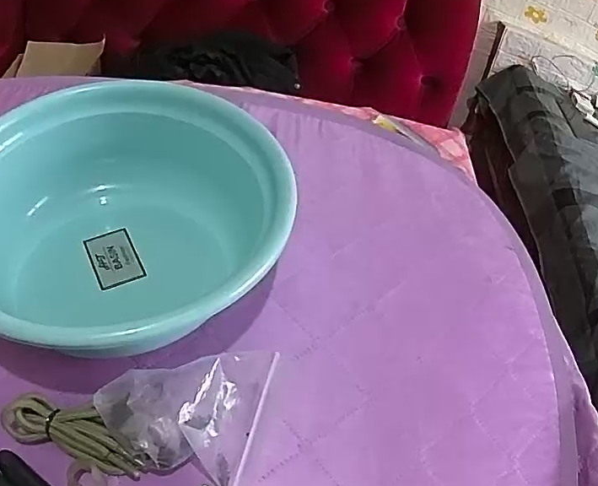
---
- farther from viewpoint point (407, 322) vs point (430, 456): Point (407, 322).
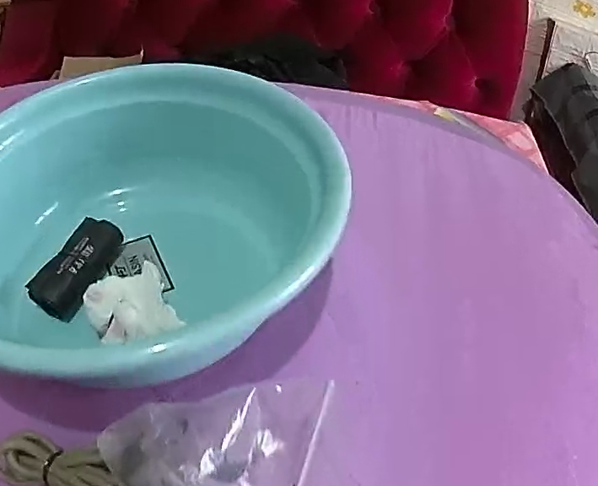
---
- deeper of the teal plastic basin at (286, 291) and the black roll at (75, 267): The black roll.
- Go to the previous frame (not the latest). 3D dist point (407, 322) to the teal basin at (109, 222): 27.1 cm.
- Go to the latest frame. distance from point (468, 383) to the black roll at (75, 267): 26.5 cm.
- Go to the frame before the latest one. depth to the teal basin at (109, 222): 44.2 cm.
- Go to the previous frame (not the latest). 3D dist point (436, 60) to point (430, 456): 110.2 cm.
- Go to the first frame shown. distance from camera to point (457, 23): 116.7 cm.
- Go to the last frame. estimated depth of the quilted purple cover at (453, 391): 30.1 cm.
